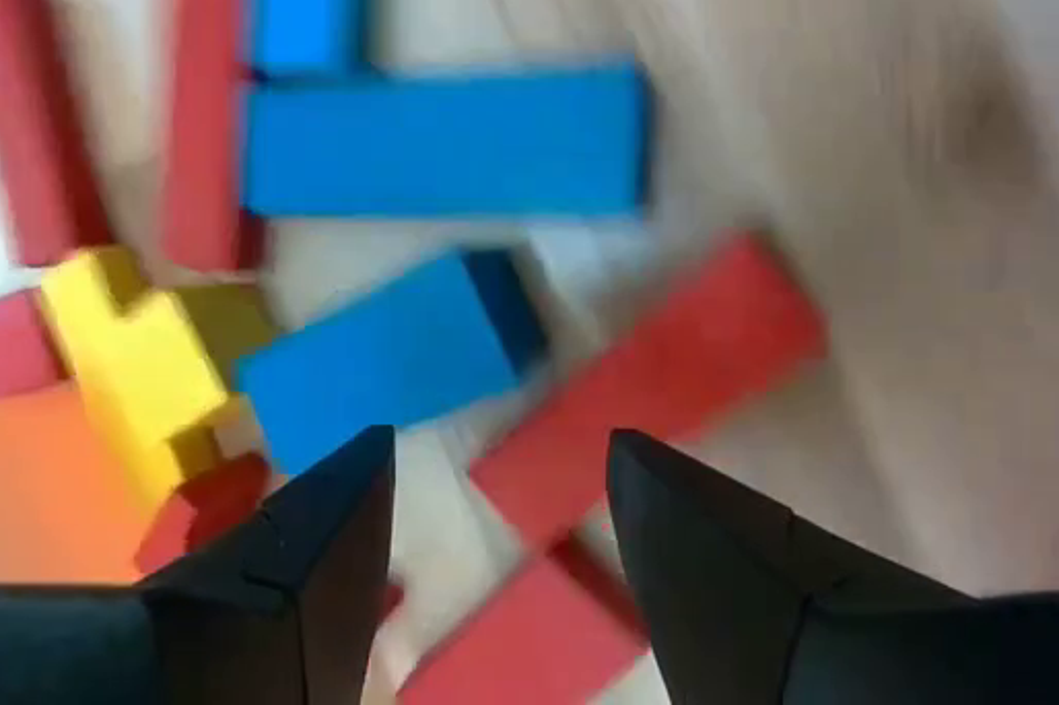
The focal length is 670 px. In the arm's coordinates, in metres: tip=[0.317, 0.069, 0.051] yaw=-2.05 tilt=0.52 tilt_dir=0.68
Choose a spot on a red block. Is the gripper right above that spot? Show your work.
Red block: at (732, 332)
Going straight down, the gripper lands at: (564, 413)
Error right in the picture ≈ 0.030 m
Error up in the picture ≈ 0.018 m
Picture right, in the arm's axes = (cos(yaw), sin(yaw)) = (cos(-2.05), sin(-2.05)) = (-0.461, -0.887)
Picture up, in the arm's axes = (-sin(yaw), cos(yaw)) = (0.887, -0.461)
Move = error right × picture right + error up × picture up = 0.030 × (-0.461, -0.887) + 0.018 × (0.887, -0.461) = (0.002, -0.035) m
Target = tip + move = (0.317, 0.069) + (0.002, -0.035) = (0.319, 0.034) m
Length of the move = √(0.002² + (-0.035)²) = 0.035 m
Lined up (within 0.02 m)? 0.035 ≥ 0.02, so no
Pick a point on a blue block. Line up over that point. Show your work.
Blue block: at (433, 345)
Going straight down, the gripper lands at: (564, 413)
Error right in the picture ≈ -0.024 m
Error up in the picture ≈ 0.014 m
Picture right, in the arm's axes = (cos(yaw), sin(yaw)) = (cos(-2.05), sin(-2.05)) = (-0.461, -0.887)
Picture up, in the arm's axes = (-sin(yaw), cos(yaw)) = (0.887, -0.461)
Move = error right × picture right + error up × picture up = -0.024 × (-0.461, -0.887) + 0.014 × (0.887, -0.461) = (0.023, 0.015) m
Target = tip + move = (0.317, 0.069) + (0.023, 0.015) = (0.340, 0.084) m
Length of the move = √(0.023² + 0.015²) = 0.027 m
Lined up before moving (within 0.02 m)? 0.027 ≥ 0.02, so no
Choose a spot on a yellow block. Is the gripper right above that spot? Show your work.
Yellow block: at (151, 343)
Going straight down, the gripper lands at: (564, 413)
Error right in the picture ≈ -0.094 m
Error up in the picture ≈ 0.012 m
Picture right, in the arm's axes = (cos(yaw), sin(yaw)) = (cos(-2.05), sin(-2.05)) = (-0.461, -0.887)
Picture up, in the arm's axes = (-sin(yaw), cos(yaw)) = (0.887, -0.461)
Move = error right × picture right + error up × picture up = -0.094 × (-0.461, -0.887) + 0.012 × (0.887, -0.461) = (0.054, 0.078) m
Target = tip + move = (0.317, 0.069) + (0.054, 0.078) = (0.371, 0.147) m
Length of the move = √(0.054² + 0.078²) = 0.095 m
Lined up (within 0.02 m)? 0.095 ≥ 0.02, so no
